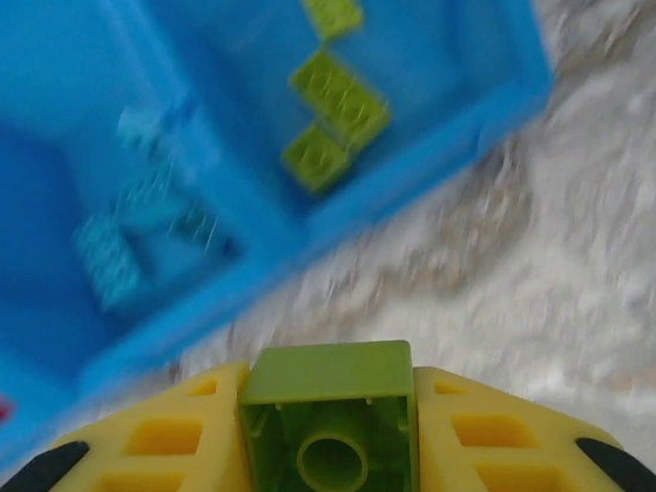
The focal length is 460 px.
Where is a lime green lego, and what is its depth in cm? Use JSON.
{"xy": [328, 410], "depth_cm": 7.9}
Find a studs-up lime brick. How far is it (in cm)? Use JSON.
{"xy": [332, 7], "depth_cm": 31.2}
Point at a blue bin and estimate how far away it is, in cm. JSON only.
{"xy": [168, 31], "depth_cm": 22.7}
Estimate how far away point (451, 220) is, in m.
0.27
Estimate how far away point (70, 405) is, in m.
0.24
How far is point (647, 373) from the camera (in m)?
0.22
